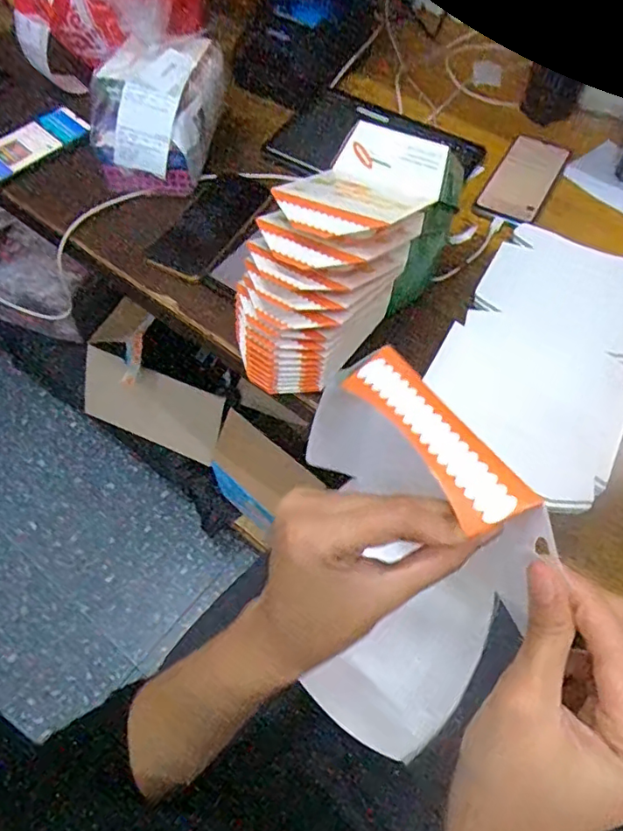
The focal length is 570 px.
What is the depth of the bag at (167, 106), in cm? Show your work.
Opposite edges: (172, 39), (172, 196)
True size parallel to the image plane ≈ 19.3 cm
Size in pixels = 196 - 39 = 157 px
Distance from the camera = focal length × true size / size in pixels = 570 × 19.3 / 157 = 70.1 cm
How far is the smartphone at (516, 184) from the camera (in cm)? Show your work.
Opposite edges: (550, 144), (506, 219)
True size parallel to the image plane ≈ 11.0 cm
Size in pixels = √((550 - 506)² + (219 - 144)²) = 87 px
Distance from the camera = focal length × true size / size in pixels = 570 × 11.0 / 87 = 72.1 cm
